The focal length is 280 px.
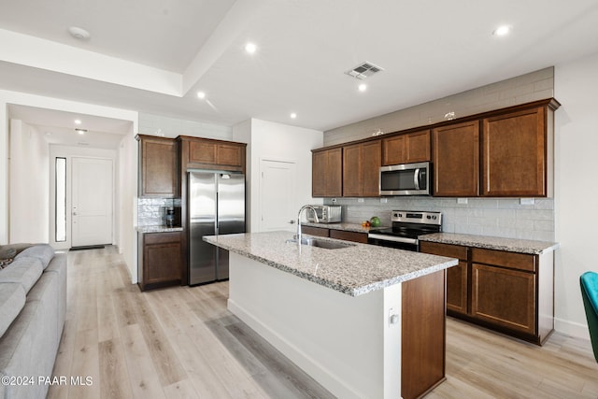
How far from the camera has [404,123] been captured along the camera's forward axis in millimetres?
4352

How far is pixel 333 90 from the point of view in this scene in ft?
11.7

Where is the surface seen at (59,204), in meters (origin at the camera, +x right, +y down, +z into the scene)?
(-6.06, 0.12, 7.21)

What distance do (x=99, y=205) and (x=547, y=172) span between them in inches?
363

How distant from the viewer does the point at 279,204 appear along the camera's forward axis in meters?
5.15

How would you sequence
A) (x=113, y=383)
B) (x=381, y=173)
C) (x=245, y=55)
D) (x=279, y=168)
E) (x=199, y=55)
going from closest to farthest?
(x=113, y=383), (x=245, y=55), (x=199, y=55), (x=381, y=173), (x=279, y=168)

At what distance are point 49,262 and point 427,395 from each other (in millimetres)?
3352

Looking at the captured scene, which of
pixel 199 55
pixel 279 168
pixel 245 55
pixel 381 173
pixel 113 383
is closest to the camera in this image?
pixel 113 383

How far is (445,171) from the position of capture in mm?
3488

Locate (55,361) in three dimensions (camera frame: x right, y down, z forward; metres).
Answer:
(-1.96, 1.30, 2.30)

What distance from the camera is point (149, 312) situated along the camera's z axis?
10.9 feet

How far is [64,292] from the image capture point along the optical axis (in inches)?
117

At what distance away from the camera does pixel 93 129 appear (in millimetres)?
5117

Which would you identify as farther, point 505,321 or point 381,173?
point 381,173

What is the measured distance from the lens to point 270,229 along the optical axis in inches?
198

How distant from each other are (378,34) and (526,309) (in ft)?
9.04

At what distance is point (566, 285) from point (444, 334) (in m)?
1.81

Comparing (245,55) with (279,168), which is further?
(279,168)

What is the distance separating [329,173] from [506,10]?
3.40 m

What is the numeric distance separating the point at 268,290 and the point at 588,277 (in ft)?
7.16

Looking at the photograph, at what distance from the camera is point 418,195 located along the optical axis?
12.3 feet

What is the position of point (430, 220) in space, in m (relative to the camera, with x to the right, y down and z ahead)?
(1.79, 0.28, 3.88)
